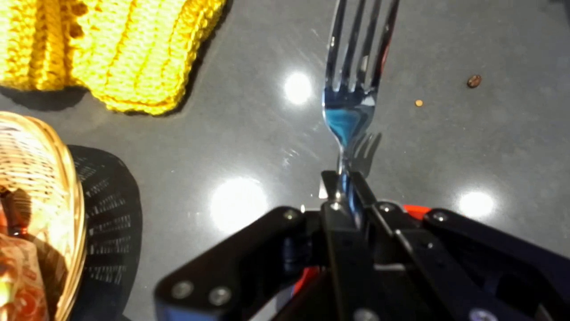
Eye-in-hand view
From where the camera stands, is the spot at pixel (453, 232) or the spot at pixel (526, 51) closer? the spot at pixel (453, 232)
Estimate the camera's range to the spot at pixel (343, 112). Maybe 5.9 inches.
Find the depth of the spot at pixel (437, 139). It's about 10.3 inches away.
